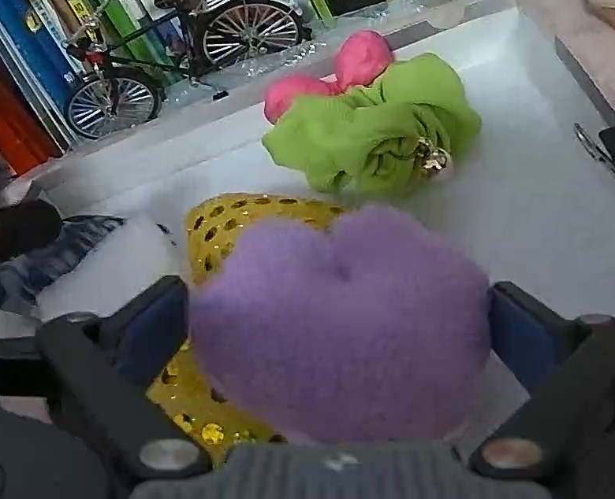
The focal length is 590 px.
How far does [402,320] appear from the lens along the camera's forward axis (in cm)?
12.9

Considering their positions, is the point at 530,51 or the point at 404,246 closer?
the point at 404,246

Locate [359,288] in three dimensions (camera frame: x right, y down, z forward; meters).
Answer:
(0.012, 0.009, 0.134)

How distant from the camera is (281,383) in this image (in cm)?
13.2

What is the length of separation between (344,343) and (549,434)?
0.065 meters

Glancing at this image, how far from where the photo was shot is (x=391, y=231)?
0.143m

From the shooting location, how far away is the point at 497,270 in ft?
0.638

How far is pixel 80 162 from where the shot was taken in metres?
0.332

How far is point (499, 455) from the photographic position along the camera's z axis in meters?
0.066

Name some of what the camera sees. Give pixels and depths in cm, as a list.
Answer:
- box [516,195]: 21.0 cm
- purple plush heart [341,321]: 13.0 cm
- green scrunchie [382,132]: 19.8 cm
- pink scrunchie [351,69]: 25.1 cm

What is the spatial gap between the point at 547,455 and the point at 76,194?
0.328 metres

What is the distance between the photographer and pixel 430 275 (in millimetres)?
134

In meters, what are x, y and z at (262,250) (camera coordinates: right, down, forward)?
(-0.011, 0.000, 0.141)

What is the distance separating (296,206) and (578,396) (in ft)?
0.428

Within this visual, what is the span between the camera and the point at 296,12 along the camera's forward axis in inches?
13.57

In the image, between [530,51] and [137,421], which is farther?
[530,51]

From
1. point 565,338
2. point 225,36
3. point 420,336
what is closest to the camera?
point 565,338

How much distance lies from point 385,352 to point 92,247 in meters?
0.155
